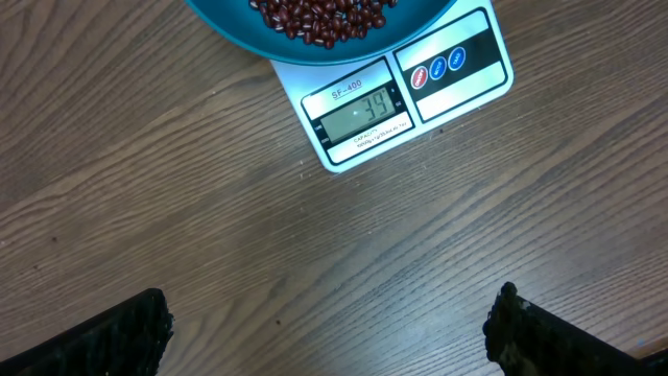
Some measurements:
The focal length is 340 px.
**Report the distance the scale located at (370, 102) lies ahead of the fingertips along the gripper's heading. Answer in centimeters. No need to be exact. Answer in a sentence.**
The scale lies ahead of the gripper tips, along the gripper axis, by 18 cm.

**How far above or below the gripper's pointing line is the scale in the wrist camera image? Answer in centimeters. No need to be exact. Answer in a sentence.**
In the end effector frame, the vertical misalignment between the approach axis and the scale is 2 cm up.

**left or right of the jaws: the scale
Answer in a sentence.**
To grasp the scale, the jaws have to slide right.

